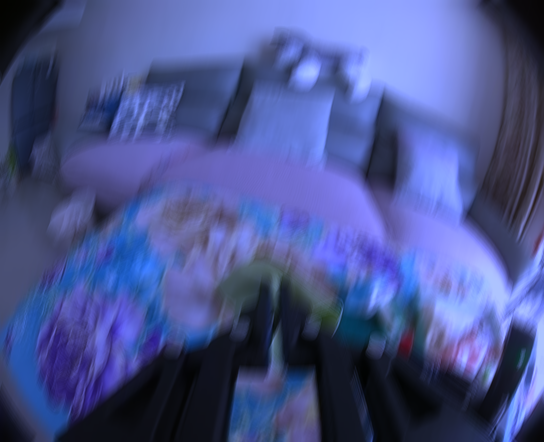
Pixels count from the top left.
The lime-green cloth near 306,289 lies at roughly 12.3 cm from the camera.
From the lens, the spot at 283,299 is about 10.1 cm away.
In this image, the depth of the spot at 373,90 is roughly 83.7 cm.
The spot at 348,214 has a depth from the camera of 53.5 cm.
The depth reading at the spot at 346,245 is 41.6 cm.
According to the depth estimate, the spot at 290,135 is 79.3 cm from the camera.
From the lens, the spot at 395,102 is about 82.7 cm away.
